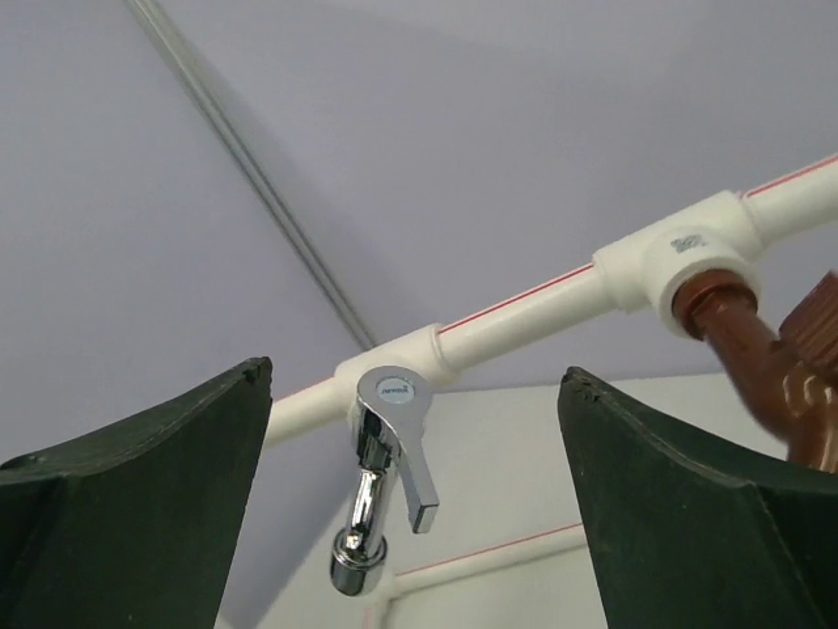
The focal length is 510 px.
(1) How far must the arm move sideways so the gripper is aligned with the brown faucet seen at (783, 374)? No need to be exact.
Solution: Right 10 centimeters.
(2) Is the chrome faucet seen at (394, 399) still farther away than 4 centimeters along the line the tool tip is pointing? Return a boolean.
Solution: False
